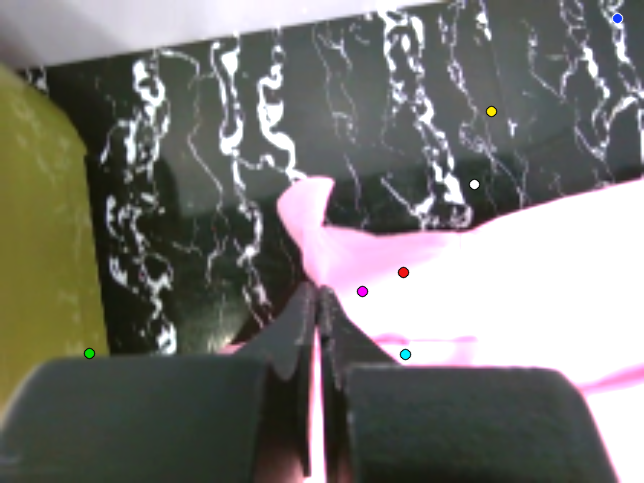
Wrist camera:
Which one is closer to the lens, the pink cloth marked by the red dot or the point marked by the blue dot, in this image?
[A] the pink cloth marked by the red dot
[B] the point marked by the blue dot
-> A
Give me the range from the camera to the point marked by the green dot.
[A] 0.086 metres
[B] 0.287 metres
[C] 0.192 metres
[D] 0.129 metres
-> B
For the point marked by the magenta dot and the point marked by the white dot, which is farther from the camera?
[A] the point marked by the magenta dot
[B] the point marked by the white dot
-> B
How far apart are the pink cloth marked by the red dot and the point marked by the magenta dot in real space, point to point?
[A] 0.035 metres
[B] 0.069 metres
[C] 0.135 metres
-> A
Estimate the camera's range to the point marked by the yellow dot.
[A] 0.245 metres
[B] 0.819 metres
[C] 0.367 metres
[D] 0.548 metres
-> C
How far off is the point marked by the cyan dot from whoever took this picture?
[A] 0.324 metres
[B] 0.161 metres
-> A
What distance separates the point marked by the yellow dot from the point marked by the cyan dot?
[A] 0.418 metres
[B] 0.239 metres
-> B
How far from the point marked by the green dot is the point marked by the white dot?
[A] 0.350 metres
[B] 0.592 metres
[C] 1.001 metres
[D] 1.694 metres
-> A
